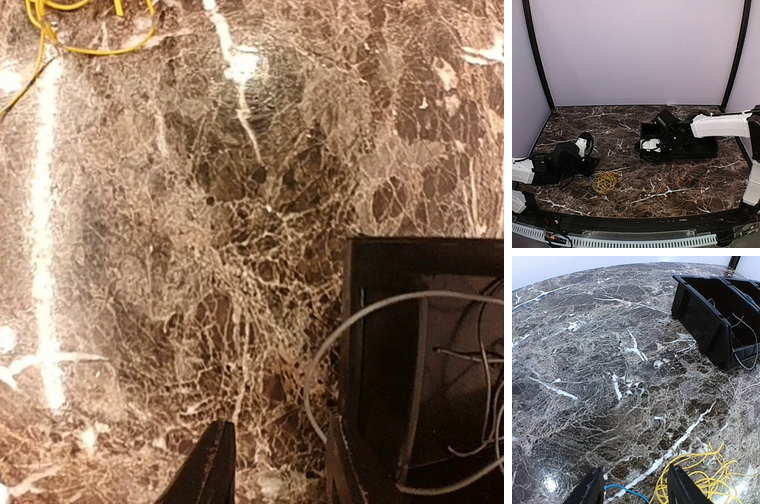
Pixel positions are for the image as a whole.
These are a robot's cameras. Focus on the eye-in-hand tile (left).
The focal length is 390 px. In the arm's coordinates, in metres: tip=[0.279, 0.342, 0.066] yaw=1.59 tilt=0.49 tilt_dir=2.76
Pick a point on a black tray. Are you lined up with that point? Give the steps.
Black tray: at (459, 255)
Spot straight below the gripper: (255, 376)
Error right in the picture ≈ 0.048 m
Error up in the picture ≈ 0.048 m
Picture right, in the arm's axes = (cos(yaw), sin(yaw)) = (cos(1.59), sin(1.59)) = (-0.019, 1.000)
Picture up, in the arm's axes = (-sin(yaw), cos(yaw)) = (-1.000, -0.019)
Move = error right × picture right + error up × picture up = 0.048 × (-0.019, 1.000) + 0.048 × (-1.000, -0.019) = (-0.049, 0.047) m
Target = tip + move = (0.279, 0.342) + (-0.049, 0.047) = (0.230, 0.389) m
Length of the move = √((-0.049)² + 0.047²) = 0.068 m
Lined up (within 0.02 m)? 0.068 ≥ 0.02, so no
